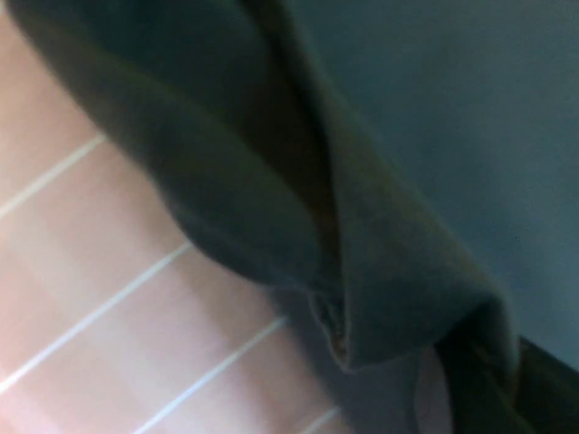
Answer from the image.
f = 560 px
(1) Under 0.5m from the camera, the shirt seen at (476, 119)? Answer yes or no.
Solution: Yes
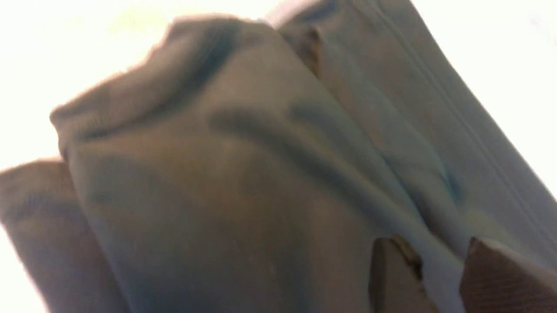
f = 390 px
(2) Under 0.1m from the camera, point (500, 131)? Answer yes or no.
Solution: No
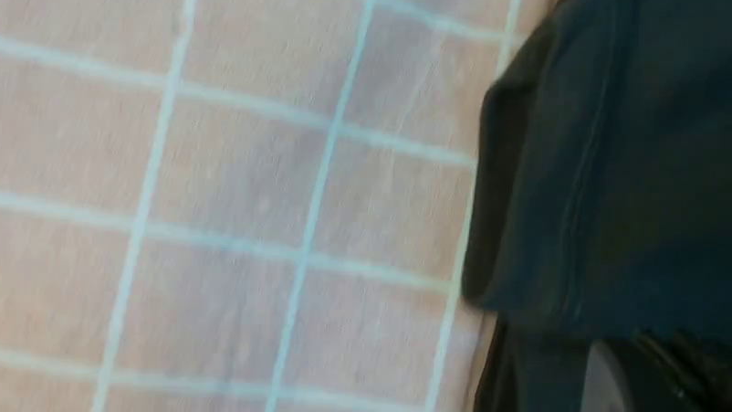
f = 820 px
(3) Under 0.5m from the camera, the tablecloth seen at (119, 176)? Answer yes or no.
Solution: Yes
